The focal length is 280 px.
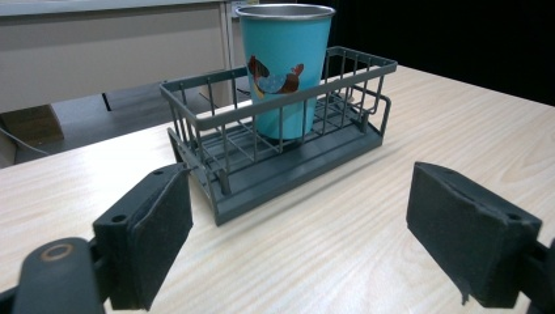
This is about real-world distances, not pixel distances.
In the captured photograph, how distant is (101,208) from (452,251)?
284mm

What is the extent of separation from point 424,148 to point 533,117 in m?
0.22

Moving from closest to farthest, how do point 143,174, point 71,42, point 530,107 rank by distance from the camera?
point 143,174, point 530,107, point 71,42

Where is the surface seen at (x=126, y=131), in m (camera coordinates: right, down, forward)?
(-0.935, -0.156, 1.761)

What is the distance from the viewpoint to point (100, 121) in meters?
1.88

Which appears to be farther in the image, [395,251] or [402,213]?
[402,213]

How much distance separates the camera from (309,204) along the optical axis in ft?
0.88

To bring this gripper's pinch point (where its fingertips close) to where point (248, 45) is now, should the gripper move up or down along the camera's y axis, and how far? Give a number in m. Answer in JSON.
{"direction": "up", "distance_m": 0.101}

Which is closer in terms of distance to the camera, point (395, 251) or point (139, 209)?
point (139, 209)

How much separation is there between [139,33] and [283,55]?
1431mm

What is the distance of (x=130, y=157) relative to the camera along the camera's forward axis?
0.34 m

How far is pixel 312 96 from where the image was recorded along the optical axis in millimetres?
248

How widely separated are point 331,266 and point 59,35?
1532 millimetres

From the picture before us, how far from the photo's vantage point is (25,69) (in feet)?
4.02

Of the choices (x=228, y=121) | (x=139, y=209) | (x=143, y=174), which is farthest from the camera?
(x=143, y=174)

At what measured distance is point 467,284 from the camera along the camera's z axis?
0.07 meters

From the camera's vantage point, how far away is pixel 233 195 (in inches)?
10.10

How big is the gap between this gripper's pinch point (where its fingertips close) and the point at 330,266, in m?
0.13

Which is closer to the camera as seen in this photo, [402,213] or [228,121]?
[228,121]

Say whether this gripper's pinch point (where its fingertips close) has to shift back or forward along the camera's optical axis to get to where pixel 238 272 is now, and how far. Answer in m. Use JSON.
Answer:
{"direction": "forward", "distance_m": 0.096}

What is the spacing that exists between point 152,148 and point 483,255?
0.35 meters

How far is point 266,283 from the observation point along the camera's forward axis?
201mm

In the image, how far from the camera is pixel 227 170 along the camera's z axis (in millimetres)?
243

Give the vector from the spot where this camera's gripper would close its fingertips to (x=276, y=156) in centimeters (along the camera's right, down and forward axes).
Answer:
(-1.0, -0.7, 18.6)

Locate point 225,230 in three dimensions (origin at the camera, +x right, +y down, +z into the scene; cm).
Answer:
(-4.3, 6.4, 24.2)

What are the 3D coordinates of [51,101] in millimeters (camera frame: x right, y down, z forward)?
(-1067, -262, 1335)

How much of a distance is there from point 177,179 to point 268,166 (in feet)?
0.66
